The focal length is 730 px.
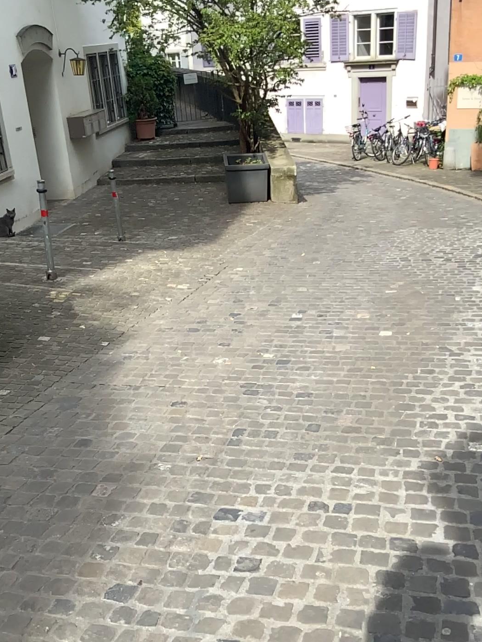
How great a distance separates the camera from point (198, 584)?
2360 millimetres

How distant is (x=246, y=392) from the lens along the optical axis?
3978 mm

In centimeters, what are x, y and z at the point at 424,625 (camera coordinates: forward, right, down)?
(209, 54, 89)

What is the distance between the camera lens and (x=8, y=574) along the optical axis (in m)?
2.47

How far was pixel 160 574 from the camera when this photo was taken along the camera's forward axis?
2429 millimetres

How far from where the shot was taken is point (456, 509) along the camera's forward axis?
2.68 m

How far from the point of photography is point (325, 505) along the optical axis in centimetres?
278

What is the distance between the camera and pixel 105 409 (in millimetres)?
3865

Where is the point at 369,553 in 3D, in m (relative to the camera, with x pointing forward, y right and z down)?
(2.46, 0.44, 0.80)

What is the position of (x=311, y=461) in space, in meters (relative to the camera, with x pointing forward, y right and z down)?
(3.16, 0.31, 0.61)

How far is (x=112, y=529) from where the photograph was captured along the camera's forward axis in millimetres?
2716

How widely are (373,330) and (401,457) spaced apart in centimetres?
182

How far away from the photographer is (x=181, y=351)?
470cm

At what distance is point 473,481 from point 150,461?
1.39 meters
